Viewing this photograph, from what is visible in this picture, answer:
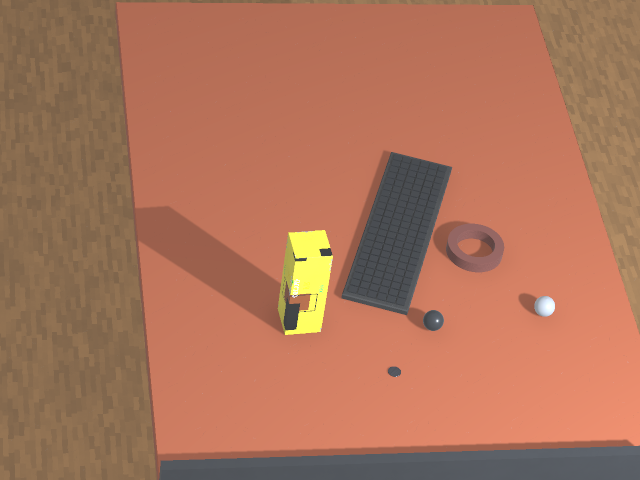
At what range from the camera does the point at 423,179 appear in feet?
13.39

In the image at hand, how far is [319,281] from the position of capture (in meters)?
3.67

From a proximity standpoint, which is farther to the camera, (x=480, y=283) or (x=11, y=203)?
(x=11, y=203)

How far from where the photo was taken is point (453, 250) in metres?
3.93

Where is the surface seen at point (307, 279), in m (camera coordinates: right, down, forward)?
(-0.023, 0.072, 3.659)

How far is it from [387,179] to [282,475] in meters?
0.90

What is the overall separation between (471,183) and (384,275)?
0.36 m

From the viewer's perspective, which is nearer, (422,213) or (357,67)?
(422,213)

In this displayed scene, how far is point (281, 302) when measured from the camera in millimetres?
3762

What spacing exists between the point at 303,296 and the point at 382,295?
20.8 cm

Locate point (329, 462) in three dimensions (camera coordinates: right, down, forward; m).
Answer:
(0.016, 0.372, 3.357)

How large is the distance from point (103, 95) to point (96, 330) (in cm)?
83.2

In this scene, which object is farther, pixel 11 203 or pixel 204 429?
pixel 11 203

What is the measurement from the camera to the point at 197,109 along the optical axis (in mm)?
4184

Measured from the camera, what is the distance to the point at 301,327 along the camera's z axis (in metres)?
3.75

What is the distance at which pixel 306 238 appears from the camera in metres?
3.65

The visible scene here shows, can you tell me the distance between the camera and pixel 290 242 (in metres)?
3.65
